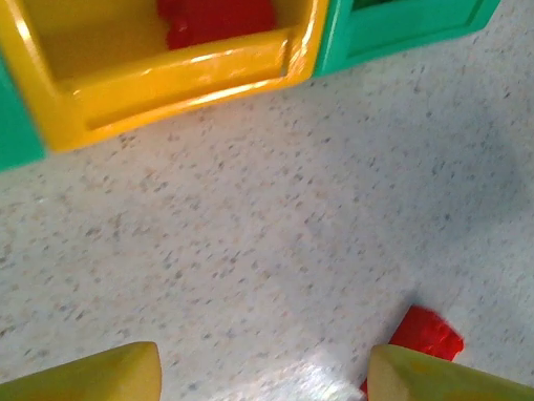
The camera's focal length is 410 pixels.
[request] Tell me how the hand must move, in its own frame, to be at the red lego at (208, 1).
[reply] left: 25 mm, then up: 75 mm, then forward: 125 mm
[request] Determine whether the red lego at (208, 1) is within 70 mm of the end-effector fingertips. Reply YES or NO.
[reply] NO
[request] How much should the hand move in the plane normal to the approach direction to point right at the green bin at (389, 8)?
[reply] right: 58 mm, then up: 73 mm
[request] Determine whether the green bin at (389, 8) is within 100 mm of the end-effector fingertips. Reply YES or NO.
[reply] NO
